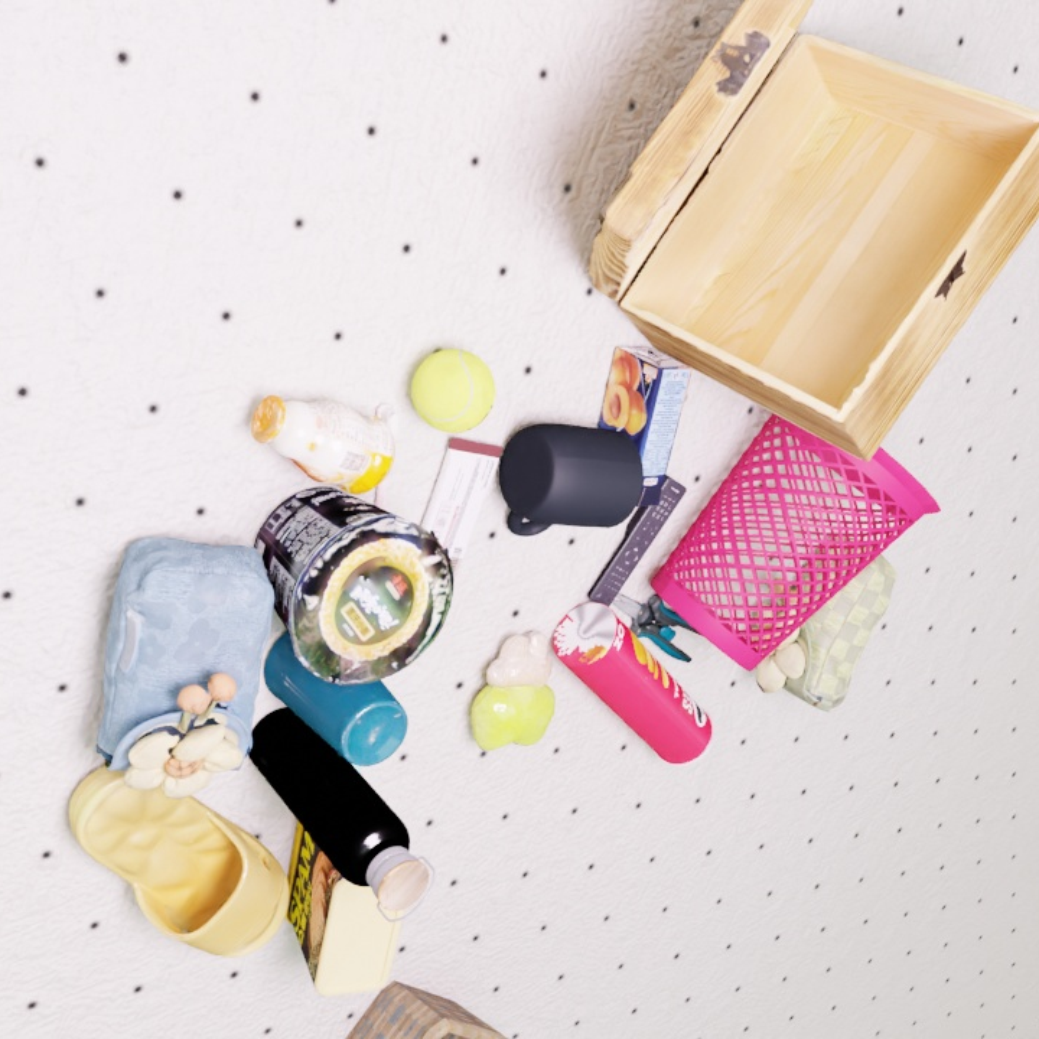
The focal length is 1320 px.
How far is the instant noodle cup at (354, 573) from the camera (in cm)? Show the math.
Edges: (341, 489), (341, 685)
True span parallel to the image plane ≈ 14.9 cm
Apparent span = 685 − 489 = 196 px
Distance from the camera = focal length × true span / apparent span = 1320 × 14.9 / 196 = 100.3 cm
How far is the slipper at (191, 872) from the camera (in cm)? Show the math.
Edges: (71, 792), (278, 929)
True span parallel to the image plane ≈ 20.3 cm
Apparent span = √((278 − 71)² + (929 − 792)²) = 248 px
Distance from the camera = focal length × true span / apparent span = 1320 × 20.3 / 248 = 108.0 cm
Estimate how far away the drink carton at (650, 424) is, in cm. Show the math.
Edges: (672, 359), (643, 486)
True span parallel to the image plane ≈ 11.3 cm
Apparent span = √((672 − 643)² + (486 − 359)²) = 130 px
Distance from the camera = focal length × true span / apparent span = 1320 × 11.3 / 130 = 114.7 cm
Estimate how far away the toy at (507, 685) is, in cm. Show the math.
Edges: (513, 634), (513, 745)
True span parallel to the image plane ≈ 10.2 cm
Apparent span = 745 − 634 = 111 px
Distance from the camera = focal length × true span / apparent span = 1320 × 10.2 / 111 = 121.3 cm
